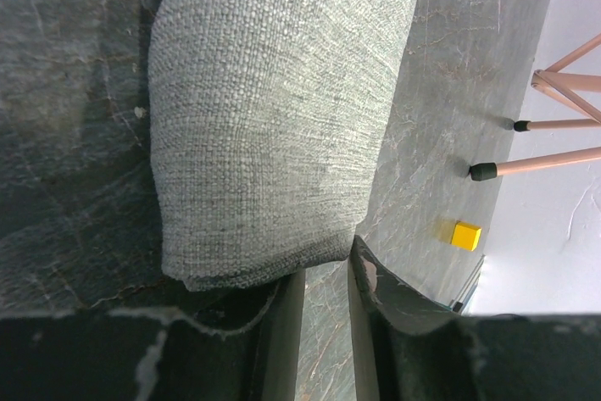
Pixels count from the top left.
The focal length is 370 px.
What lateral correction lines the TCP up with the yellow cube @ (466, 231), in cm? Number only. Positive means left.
-16.2

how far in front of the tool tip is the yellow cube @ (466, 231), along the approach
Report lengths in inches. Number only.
6.2

